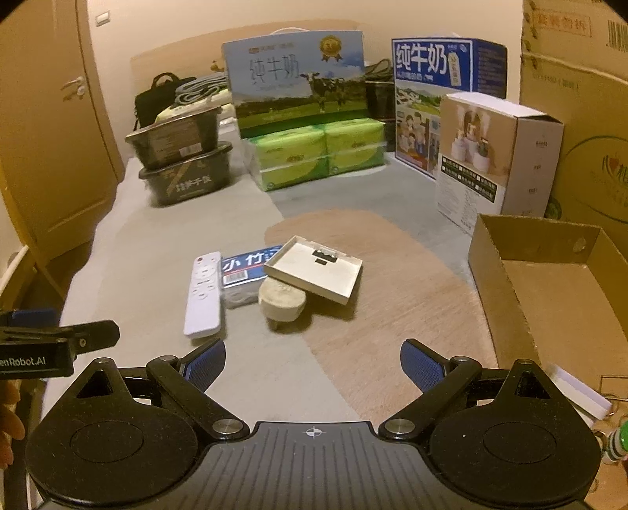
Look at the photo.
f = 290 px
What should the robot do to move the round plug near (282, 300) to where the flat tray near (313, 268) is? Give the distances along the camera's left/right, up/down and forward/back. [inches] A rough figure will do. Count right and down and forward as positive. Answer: 1, -1, 2
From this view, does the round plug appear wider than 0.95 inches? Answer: yes
